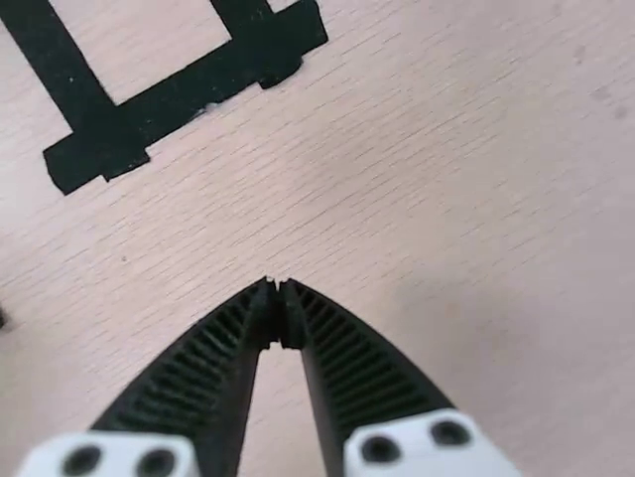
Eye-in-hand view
<question>When you look at this picture and think about how far things are from the camera, which would you say is nearer, the point at (345, 334) or the point at (561, 143)?</question>
<answer>The closer one is the point at (345, 334).</answer>
<question>I want to know how far the point at (378, 34) is from the camera.</question>
<answer>Maybe 17.1cm.</answer>
<question>Report the point-to-point distance between the point at (445, 56) and the point at (400, 379).</question>
<answer>About 13.0cm apart.</answer>
<question>Tell me if the point at (193, 278) is nearer to the camera than 30cm. Return a boolean.</question>
<answer>true</answer>
<question>Guess how far the point at (328, 289) is from the lens.</question>
<answer>Its depth is about 17.4cm.</answer>
<question>Hey, which is nearer the camera, the point at (445, 56) or the point at (400, 379)?</question>
<answer>Pretty sure it's the point at (400, 379).</answer>
